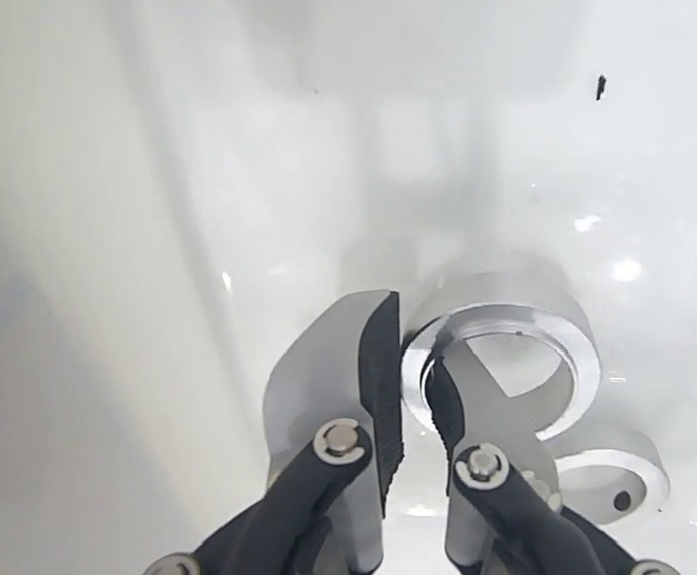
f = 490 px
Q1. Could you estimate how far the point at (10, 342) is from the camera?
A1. 0.144m.

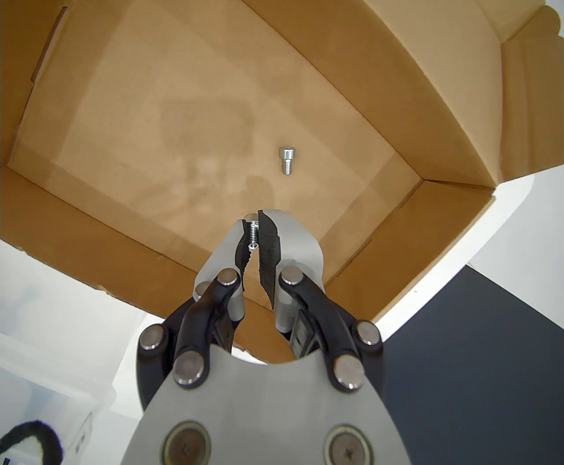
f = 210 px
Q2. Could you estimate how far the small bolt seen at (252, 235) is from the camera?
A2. 0.128m.

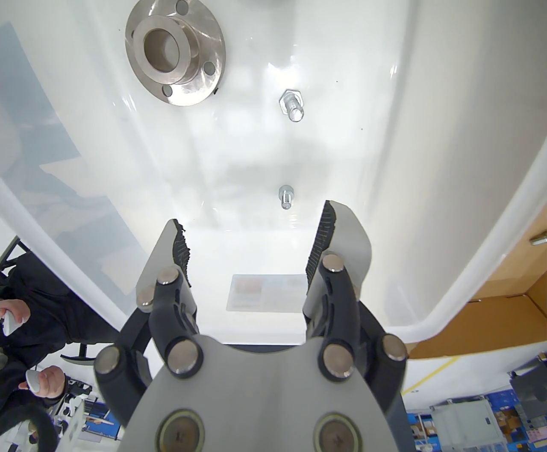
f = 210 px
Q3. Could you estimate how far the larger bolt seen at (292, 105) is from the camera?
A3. 0.106m.

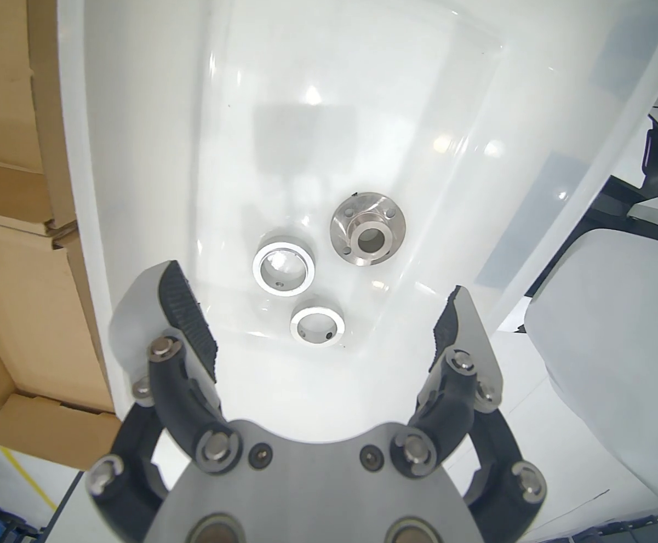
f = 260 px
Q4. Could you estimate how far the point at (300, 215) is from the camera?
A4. 0.197m.

